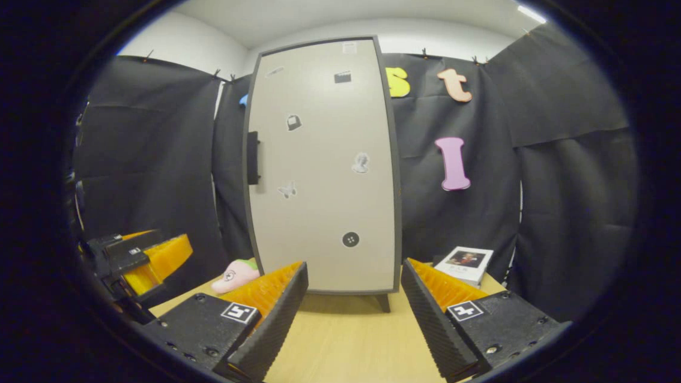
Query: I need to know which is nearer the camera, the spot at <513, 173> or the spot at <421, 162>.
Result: The spot at <513, 173>.
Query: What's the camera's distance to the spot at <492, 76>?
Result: 0.606 m.
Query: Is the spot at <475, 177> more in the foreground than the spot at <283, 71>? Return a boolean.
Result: False
